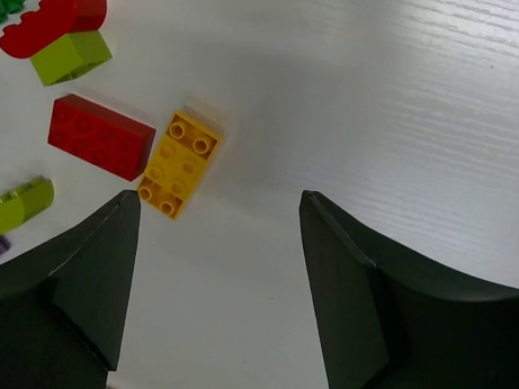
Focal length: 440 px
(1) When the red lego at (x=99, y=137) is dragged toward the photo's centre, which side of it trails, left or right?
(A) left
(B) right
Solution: A
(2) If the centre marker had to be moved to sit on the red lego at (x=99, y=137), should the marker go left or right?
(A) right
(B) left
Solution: B
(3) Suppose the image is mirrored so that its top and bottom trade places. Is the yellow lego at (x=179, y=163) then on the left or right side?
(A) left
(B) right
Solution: A
